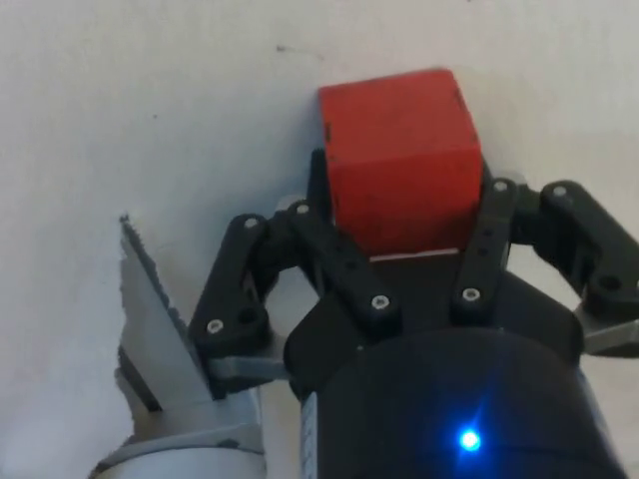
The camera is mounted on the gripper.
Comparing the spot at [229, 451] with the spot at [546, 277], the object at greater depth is the spot at [229, 451].
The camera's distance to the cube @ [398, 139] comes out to 0.194 m.
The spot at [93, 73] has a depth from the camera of 0.213 m.
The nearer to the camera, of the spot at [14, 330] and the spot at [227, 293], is the spot at [227, 293].
